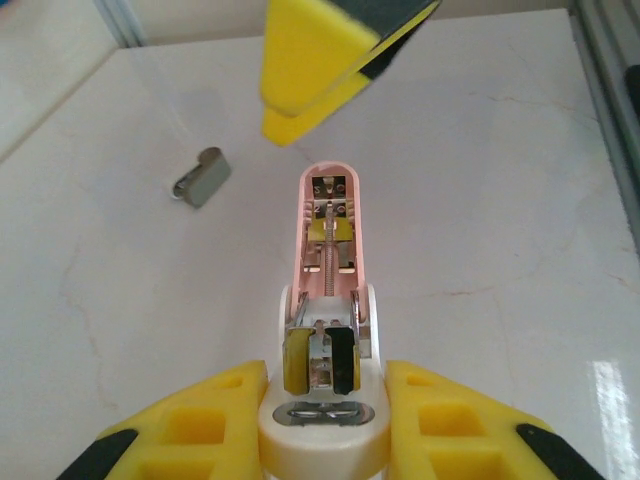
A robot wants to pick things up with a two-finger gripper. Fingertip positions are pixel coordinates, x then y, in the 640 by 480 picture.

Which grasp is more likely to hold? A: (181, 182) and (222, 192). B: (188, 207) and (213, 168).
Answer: A

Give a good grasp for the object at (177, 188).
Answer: [[167, 208], [239, 162]]

